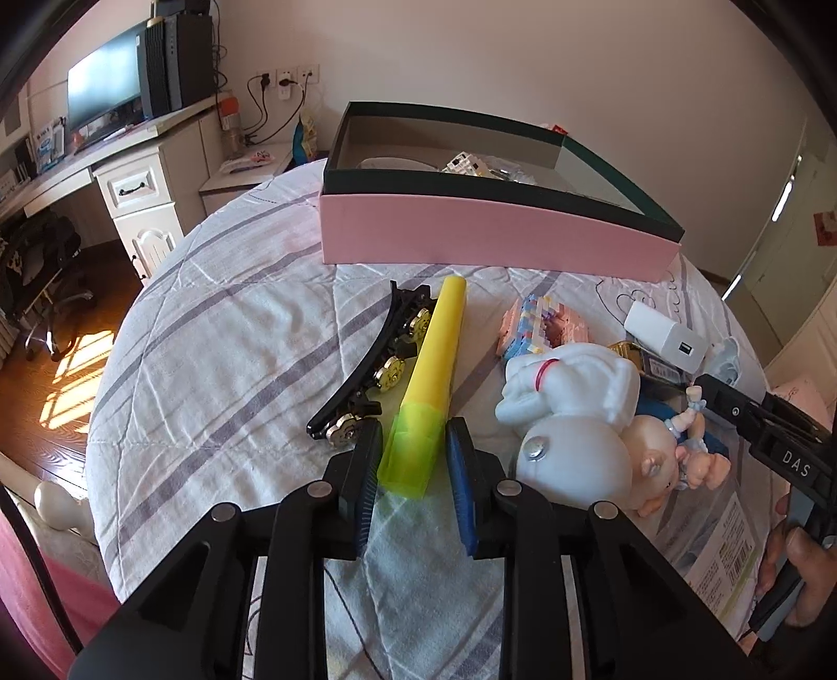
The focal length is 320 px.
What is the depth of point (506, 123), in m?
0.313
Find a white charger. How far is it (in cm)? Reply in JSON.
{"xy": [673, 341], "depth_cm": 13.6}
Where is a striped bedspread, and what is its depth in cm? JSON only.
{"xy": [245, 331], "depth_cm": 14.3}
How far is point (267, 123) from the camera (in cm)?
97.0
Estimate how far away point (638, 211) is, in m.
0.234
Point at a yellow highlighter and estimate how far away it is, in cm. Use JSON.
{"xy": [417, 430], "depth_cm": 10.7}
